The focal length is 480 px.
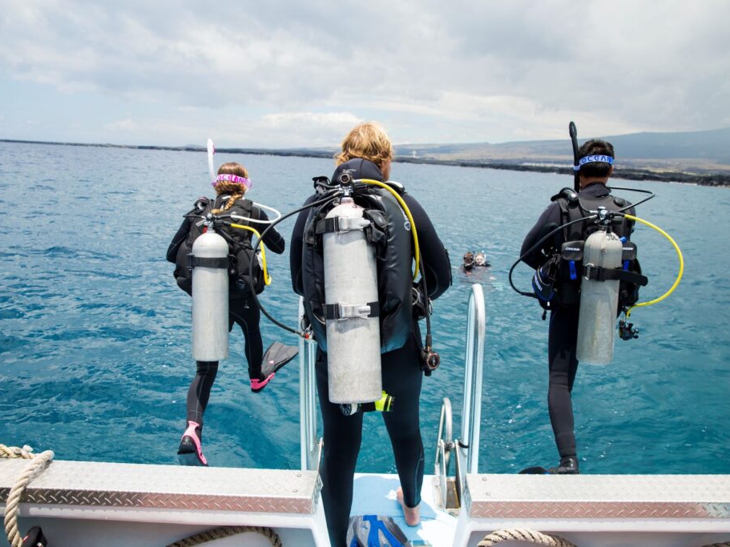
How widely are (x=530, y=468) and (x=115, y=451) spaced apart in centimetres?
363

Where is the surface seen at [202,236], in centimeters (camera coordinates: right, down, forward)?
(-117, -27, 348)

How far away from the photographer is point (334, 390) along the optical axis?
1922 mm

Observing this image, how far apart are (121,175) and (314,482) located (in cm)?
4745

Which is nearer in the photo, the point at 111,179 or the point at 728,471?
the point at 728,471

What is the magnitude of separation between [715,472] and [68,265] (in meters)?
12.5

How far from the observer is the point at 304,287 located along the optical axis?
6.94 feet

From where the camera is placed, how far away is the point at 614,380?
6.35m

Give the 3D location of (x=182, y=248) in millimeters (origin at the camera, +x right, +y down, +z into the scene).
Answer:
(-1433, -196, 3788)

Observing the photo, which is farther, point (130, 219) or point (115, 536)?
point (130, 219)

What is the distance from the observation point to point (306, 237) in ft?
6.67

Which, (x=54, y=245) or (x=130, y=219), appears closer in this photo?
(x=54, y=245)

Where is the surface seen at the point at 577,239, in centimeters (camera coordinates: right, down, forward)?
(137, -22, 306)

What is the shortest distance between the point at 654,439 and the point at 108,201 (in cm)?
2541

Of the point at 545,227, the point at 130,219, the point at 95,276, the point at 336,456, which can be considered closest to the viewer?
the point at 336,456

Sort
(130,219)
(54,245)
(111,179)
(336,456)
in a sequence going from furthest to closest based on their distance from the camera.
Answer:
1. (111,179)
2. (130,219)
3. (54,245)
4. (336,456)

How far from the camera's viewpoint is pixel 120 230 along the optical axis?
1645 centimetres

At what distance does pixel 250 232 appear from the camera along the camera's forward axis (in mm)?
3923

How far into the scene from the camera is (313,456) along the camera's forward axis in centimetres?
280

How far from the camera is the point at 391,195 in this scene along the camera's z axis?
2074mm

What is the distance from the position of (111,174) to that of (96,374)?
1717 inches

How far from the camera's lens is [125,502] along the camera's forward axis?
5.46 feet

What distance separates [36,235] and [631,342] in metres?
15.8
